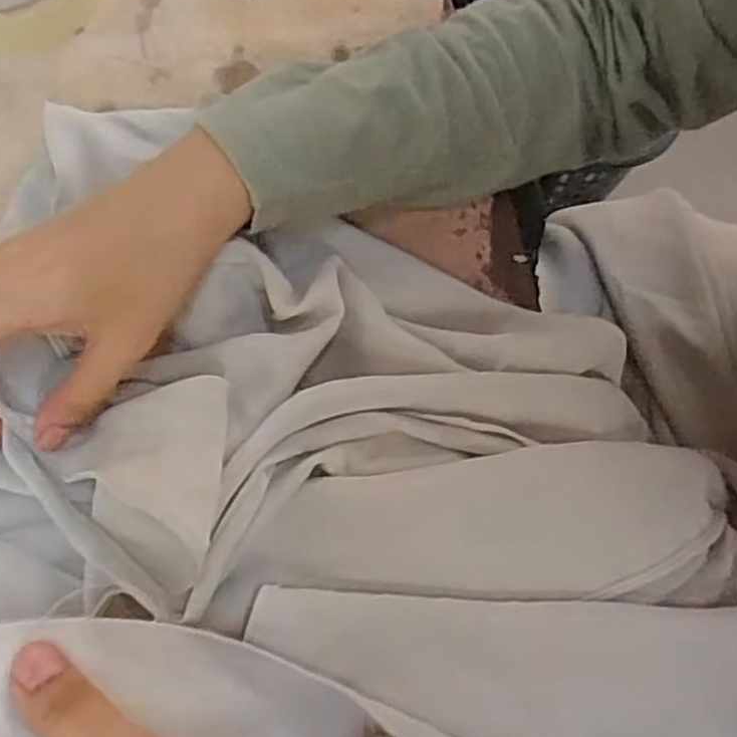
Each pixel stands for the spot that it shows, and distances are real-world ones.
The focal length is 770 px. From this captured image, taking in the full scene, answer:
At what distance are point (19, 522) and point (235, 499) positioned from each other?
0.282 feet

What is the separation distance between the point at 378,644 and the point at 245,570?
56 mm

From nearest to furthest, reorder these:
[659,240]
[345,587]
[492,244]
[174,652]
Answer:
[174,652] → [345,587] → [492,244] → [659,240]

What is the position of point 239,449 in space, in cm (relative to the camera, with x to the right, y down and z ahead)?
(-4.9, 3.0, 29.8)

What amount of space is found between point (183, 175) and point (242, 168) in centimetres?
2.3

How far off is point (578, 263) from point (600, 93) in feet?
0.520

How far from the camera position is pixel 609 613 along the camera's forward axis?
0.288 meters

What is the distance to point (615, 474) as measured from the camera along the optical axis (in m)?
0.303

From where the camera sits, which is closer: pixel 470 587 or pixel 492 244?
pixel 470 587

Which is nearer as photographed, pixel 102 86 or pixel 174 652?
pixel 174 652

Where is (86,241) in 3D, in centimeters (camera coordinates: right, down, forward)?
(-10.4, -4.8, 28.4)

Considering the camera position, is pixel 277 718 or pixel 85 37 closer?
pixel 277 718

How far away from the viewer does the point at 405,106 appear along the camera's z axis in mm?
321

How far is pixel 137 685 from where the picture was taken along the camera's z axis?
0.850 ft

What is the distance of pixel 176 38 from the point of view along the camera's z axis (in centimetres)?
39.4

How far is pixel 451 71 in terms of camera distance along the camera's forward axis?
0.326 metres

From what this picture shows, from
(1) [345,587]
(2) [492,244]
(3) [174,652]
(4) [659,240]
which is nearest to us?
(3) [174,652]

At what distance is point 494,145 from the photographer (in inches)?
13.48

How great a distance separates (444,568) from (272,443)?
0.079 meters

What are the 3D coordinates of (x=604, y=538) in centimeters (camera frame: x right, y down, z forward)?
(8.8, 6.2, 29.5)

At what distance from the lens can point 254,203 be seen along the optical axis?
298 millimetres

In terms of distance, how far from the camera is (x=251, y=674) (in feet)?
0.898

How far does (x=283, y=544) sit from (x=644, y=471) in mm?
144
